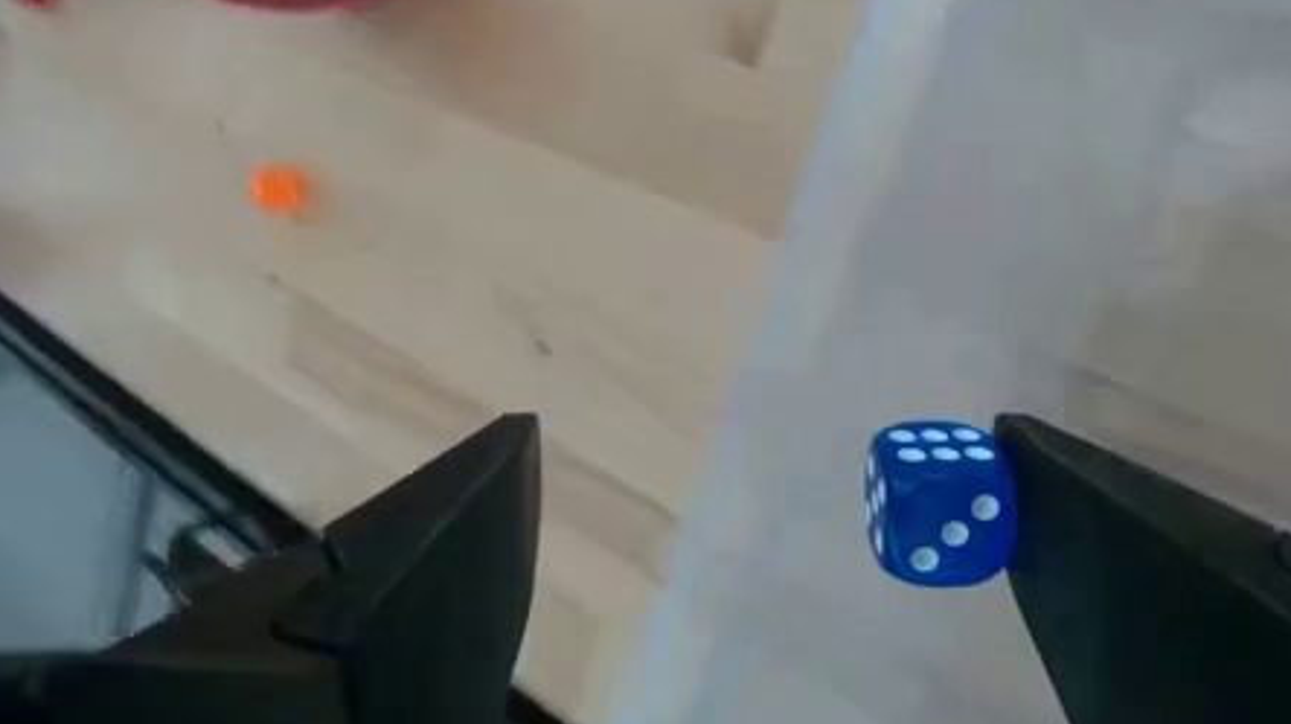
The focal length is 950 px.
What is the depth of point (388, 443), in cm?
37.0
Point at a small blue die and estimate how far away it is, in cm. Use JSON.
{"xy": [940, 478], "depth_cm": 10.1}
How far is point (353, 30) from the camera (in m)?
0.367
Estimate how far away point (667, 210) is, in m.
0.301
